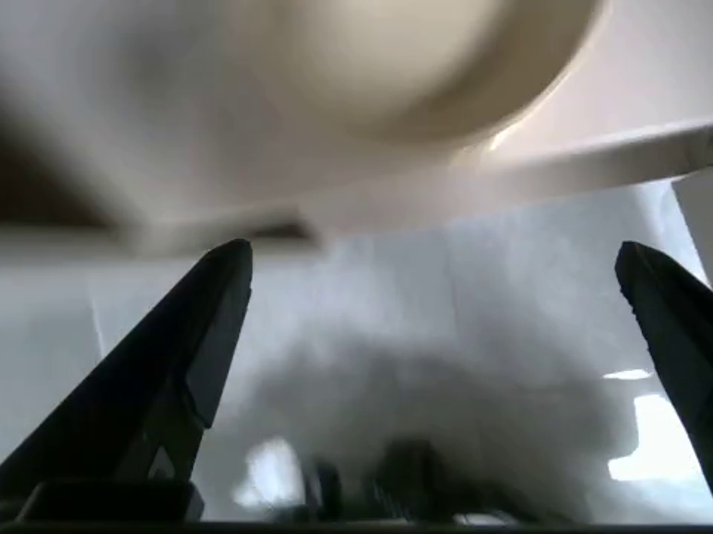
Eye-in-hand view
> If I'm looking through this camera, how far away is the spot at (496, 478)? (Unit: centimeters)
70.0
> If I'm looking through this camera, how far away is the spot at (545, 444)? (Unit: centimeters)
67.5
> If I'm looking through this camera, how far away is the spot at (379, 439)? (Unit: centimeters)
73.8
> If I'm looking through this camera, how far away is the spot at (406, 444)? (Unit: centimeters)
72.6
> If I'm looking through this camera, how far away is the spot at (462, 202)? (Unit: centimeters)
60.4
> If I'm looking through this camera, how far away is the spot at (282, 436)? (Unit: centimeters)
78.1
